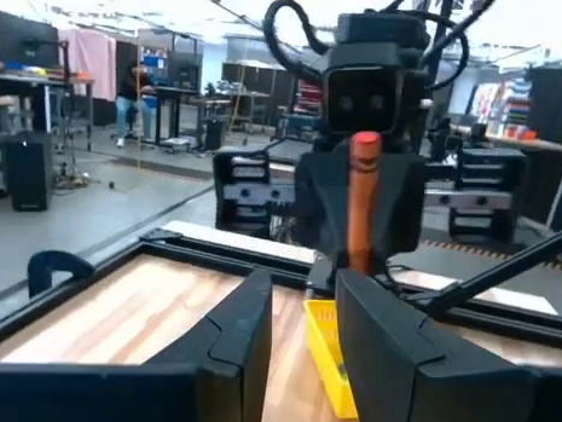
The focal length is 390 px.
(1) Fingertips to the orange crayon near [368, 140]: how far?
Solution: 5.8 centimeters, roughly.
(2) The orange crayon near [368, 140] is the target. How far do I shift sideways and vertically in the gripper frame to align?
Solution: Shift 2.3 centimeters right and 3.5 centimeters up.
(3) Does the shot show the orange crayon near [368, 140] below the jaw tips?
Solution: No.
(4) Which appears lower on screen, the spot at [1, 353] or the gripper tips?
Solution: The spot at [1, 353] is lower in the frame.
